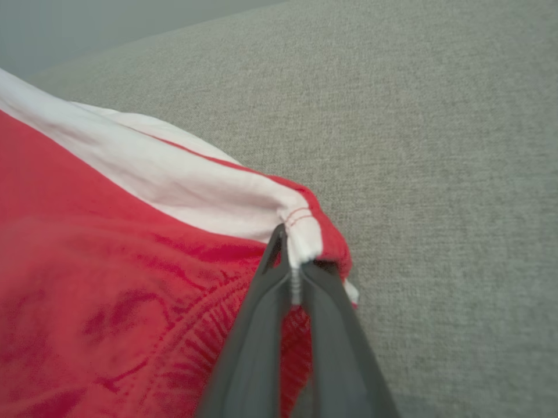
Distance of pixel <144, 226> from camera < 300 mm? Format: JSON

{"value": true}

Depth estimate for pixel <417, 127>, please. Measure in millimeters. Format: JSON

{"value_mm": 125}

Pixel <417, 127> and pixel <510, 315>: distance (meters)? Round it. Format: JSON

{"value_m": 0.08}

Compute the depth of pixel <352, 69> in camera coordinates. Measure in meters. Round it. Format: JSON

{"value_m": 0.16}

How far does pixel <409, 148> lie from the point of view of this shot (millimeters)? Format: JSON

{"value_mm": 120}

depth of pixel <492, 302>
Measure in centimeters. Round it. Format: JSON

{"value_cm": 8}

